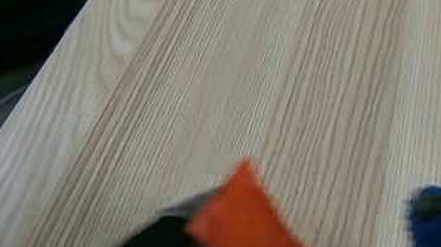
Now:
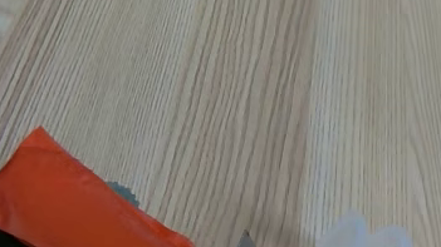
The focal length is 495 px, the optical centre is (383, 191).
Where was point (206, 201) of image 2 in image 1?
[289, 224]
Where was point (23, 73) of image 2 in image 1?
[139, 93]
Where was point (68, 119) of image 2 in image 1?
[173, 137]
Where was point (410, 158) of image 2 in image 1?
out of view
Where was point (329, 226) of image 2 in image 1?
out of view
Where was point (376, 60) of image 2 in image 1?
out of view
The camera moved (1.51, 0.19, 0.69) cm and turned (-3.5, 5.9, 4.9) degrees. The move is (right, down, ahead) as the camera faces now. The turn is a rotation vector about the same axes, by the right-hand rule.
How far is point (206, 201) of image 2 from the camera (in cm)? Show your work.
Same point in image 1: (289, 224)
Lens distortion: small
Without the rotation = (289, 224) rotated by (3.5, -5.9, -4.9) degrees = (237, 204)
Shift in x = 237 - 206 = 31 px
Pixels from centre = 237 - 383 = -146 px
Depth = (focal length * move right - pixels from centre * move ahead) / shift = (495 * 1.51 - (-146) * 0.69) / 31 = (747.45 - (-100.74)) / 31 = 848.19 / 31 = 27.4 cm
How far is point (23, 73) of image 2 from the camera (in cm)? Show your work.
Same point in image 1: (139, 93)
Lens distortion: too large to triangulate
Depth by eye ≈ 25.2 cm
